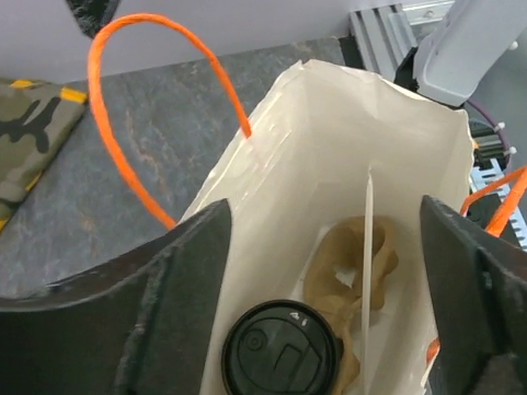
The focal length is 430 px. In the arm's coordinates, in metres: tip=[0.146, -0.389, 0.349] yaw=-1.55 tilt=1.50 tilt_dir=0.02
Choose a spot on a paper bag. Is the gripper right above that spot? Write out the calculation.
Paper bag: at (339, 135)
Spot straight below the gripper: (365, 371)
Offset right in the image: about -0.004 m
Offset up in the image: about 0.134 m
Image right, in the arm's axes = (cos(yaw), sin(yaw)) = (cos(-1.55), sin(-1.55)) = (0.021, -1.000)
Image up, in the arm's axes = (-sin(yaw), cos(yaw)) = (1.000, 0.021)
Move = offset right * image right + offset up * image up = -0.004 * (0.021, -1.000) + 0.134 * (1.000, 0.021) = (0.134, 0.007) m
New position = tip + move = (0.146, -0.389) + (0.134, 0.007) = (0.280, -0.382) m
Distance to move = sqrt(0.134^2 + 0.007^2) = 0.134 m
Lined up (within 0.02 m)? 0.134 >= 0.02, so no
